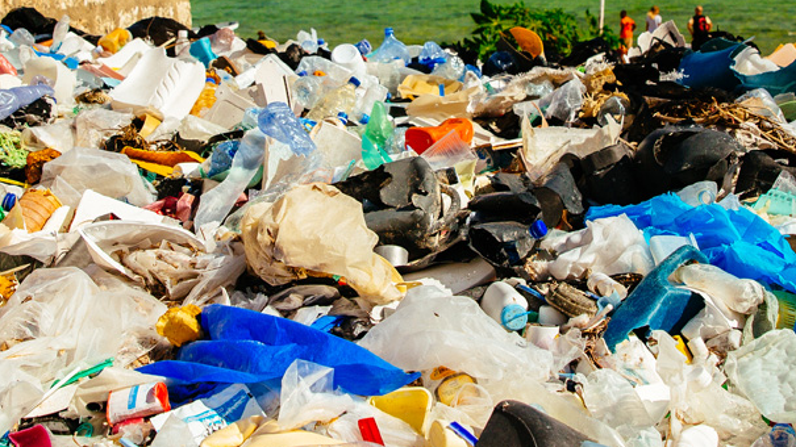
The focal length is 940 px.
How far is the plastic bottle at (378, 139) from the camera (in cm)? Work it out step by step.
Edge pixels: (379, 101), (375, 169)
True size ~ 28.4 cm
Size in the image = sqrt((379 - 375)**2 + (169 - 101)**2) = 68 px
Depth = focal length * true size / size in the image = 940 * 28.4 / 68 = 392.6 cm
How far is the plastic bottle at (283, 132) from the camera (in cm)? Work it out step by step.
Edge pixels: (265, 107), (307, 155)
True size ~ 25.0 cm
Size in the image = sqrt((307 - 265)**2 + (155 - 107)**2) = 64 px
Depth = focal length * true size / size in the image = 940 * 25.0 / 64 = 367.2 cm
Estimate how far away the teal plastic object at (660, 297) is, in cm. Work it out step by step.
Edge pixels: (611, 351), (705, 260)
True size ~ 33.6 cm
Size in the image = sqrt((705 - 611)**2 + (351 - 260)**2) = 131 px
Depth = focal length * true size / size in the image = 940 * 33.6 / 131 = 241.1 cm
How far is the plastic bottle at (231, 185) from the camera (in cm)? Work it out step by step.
Edge pixels: (262, 132), (194, 229)
True size ~ 41.3 cm
Size in the image = sqrt((262 - 194)**2 + (229 - 132)**2) = 118 px
Depth = focal length * true size / size in the image = 940 * 41.3 / 118 = 329.0 cm
